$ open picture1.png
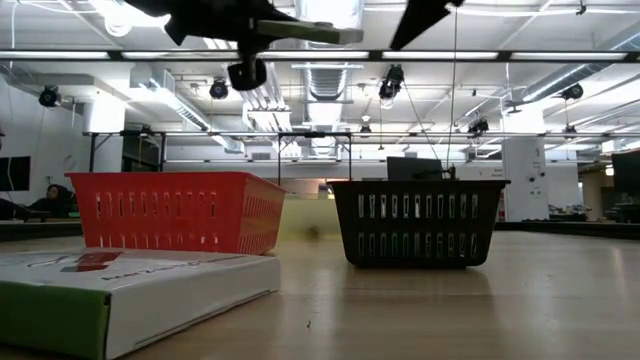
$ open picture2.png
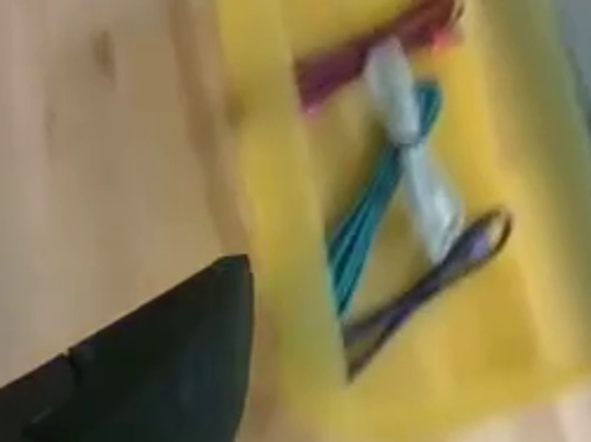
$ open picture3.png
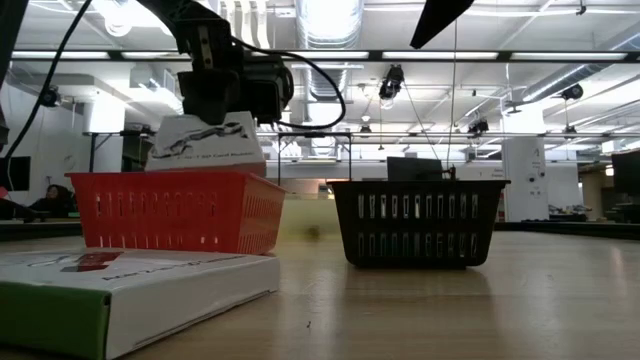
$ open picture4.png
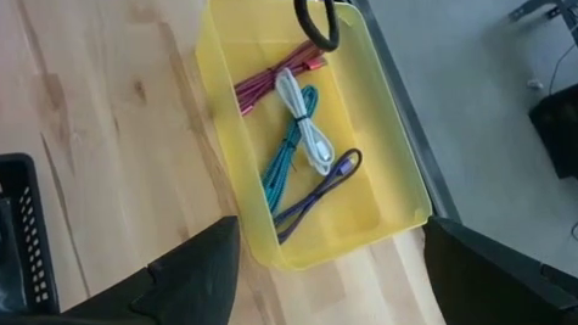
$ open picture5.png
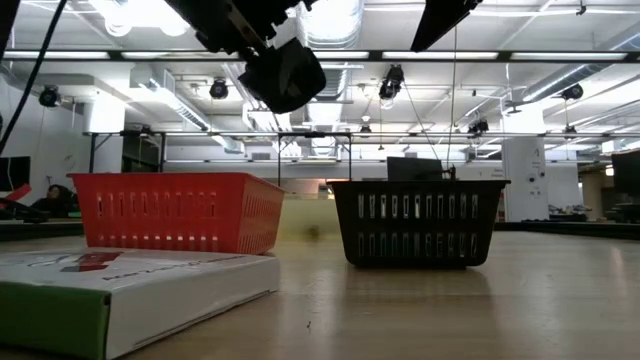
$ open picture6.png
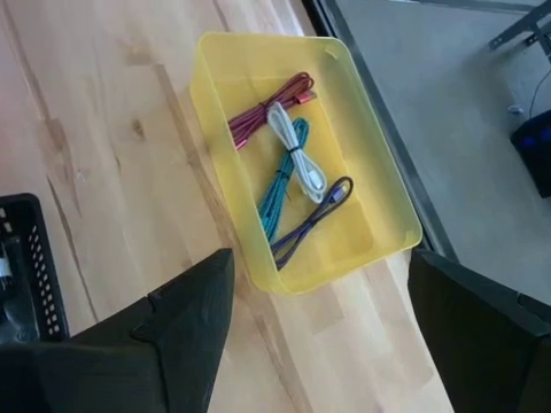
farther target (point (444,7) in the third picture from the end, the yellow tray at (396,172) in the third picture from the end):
point (444,7) in the third picture from the end
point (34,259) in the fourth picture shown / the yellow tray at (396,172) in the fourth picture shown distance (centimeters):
34.4
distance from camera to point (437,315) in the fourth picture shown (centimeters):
45.3
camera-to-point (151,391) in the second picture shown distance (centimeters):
7.4
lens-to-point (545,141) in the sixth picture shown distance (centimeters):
219.2
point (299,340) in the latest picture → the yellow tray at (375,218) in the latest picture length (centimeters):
17.6
